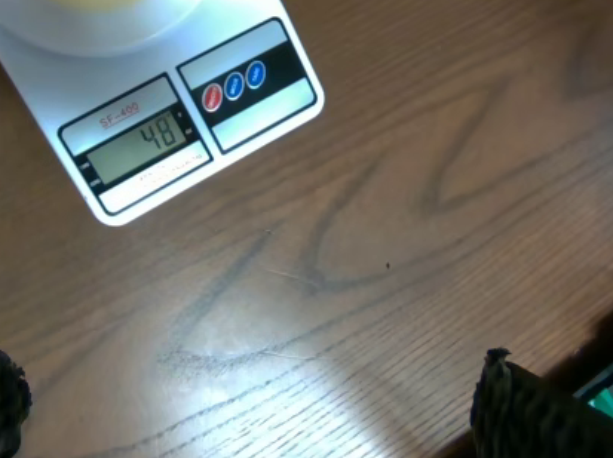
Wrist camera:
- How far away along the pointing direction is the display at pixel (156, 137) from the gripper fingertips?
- roughly 19.2 cm
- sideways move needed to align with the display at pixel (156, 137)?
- 5.5 cm left
